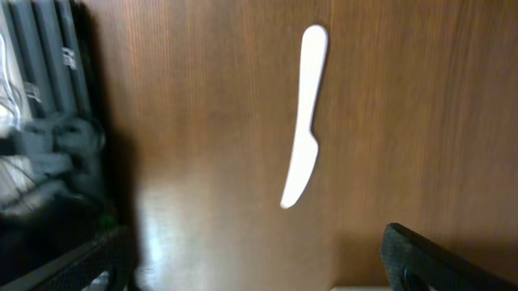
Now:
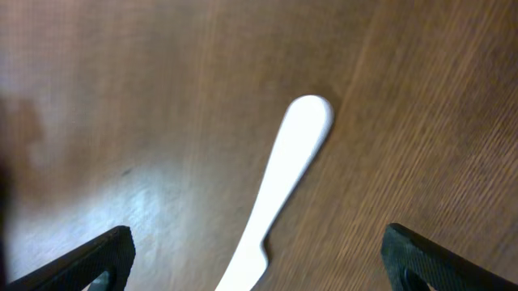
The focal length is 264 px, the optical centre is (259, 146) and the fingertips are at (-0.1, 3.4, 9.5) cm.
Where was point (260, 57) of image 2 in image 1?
[278, 15]
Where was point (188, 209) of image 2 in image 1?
[258, 127]
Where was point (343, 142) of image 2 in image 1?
[338, 49]
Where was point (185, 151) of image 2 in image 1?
[247, 86]
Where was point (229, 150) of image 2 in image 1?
[274, 77]
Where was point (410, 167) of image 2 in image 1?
[380, 52]
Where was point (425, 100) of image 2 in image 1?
[374, 10]
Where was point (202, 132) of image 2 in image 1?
[255, 70]
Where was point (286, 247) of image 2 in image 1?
[326, 131]
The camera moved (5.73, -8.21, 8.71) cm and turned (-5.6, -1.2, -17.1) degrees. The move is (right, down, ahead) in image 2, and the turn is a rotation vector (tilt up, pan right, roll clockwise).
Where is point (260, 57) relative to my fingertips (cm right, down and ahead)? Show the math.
Match in image 1: (278, 15)
Lens distortion: small
Without the rotation = (278, 15) rotated by (5.6, 1.2, 17.1) degrees = (329, -6)
Disparity in x = 329 - 260 = 69 px
Pixels from centre = 329 - 259 = 70 px
Depth = (focal length × move right - pixels from centre × move ahead) / disparity = (264 × 5.73 - 70 × 8.71) / 69 = (1512.72 - 609.7) / 69 = 903.02 / 69 = 13.1 cm
Right of the camera = (x - centre x) × depth / focal length = (260 - 259) × 13.1 / 264 = 0.0 cm
Down from the camera = (y - centre y) × depth / focal length = (57 - 146) × 13.1 / 264 = -4.4 cm
Offset = (right, down, depth) - fingertips = (0.0, -4.4, 13.1) - (-0.1, 3.4, 9.5) = (0.1, -7.8, 3.6) cm
Would the fingertips close on that exact spot? no
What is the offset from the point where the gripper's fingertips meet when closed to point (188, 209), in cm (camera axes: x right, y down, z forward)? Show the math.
Match in image 1: (258, 127)
Lens distortion: small
Without the rotation = (258, 127) rotated by (5.6, 1.2, 17.1) degrees = (273, 103)
Disparity in y = 103 - 209 = -106 px
Pixels from centre = 103 - 146 = -43 px
Depth = (focal length × move down - pixels from centre × move ahead) / disparity = (264 × (-8.21) - (-43) × 8.71) / (-106) = (-2167.44 - (-374.53)) / (-106) = -1792.91 / (-106) = 16.9 cm
Right of the camera = (x - centre x) × depth / focal length = (188 - 259) × 16.9 / 264 = -4.5 cm
Down from the camera = (y - centre y) × depth / focal length = (209 - 146) × 16.9 / 264 = 4.0 cm
Offset = (right, down, depth) - fingertips = (-4.5, 4.0, 16.9) - (-0.1, 3.4, 9.5) = (-4.4, 0.6, 7.4) cm
Would the fingertips close on that exact spot? no
